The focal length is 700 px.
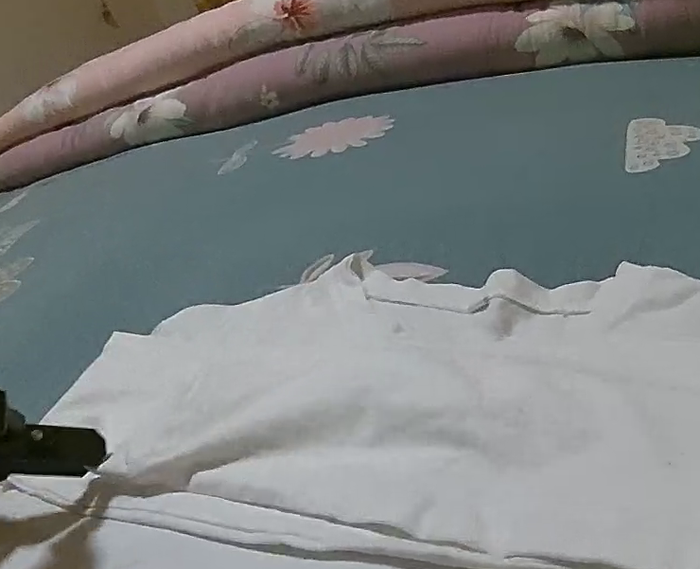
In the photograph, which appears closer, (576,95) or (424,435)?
(424,435)

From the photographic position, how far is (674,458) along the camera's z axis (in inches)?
9.16

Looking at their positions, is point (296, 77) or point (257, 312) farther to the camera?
point (296, 77)

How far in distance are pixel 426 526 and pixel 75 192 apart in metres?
0.99

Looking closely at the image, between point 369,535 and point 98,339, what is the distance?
13.30 inches

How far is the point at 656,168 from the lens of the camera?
48.5 centimetres

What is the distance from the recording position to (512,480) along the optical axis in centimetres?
24.6

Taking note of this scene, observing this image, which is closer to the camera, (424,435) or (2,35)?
(424,435)

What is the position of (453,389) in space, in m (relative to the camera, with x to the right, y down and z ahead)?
(0.047, 0.046, 0.311)

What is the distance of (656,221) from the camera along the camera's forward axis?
0.41 metres

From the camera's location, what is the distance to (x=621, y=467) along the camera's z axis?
0.775ft

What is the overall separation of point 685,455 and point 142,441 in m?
0.27

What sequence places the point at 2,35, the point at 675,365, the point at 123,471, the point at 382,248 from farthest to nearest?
1. the point at 2,35
2. the point at 382,248
3. the point at 123,471
4. the point at 675,365

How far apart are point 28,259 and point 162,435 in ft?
1.82

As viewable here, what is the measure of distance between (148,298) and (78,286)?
14.5cm

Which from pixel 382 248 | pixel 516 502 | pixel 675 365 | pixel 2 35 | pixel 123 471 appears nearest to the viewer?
pixel 516 502

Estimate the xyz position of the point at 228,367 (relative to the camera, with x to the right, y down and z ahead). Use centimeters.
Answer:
(-7.0, 4.7, 39.9)

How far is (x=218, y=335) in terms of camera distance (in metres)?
0.44

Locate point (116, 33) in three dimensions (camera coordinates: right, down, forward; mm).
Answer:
(-884, -1041, 2603)

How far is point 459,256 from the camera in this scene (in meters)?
0.45

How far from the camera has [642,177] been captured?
476 millimetres

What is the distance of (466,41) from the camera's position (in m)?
0.92
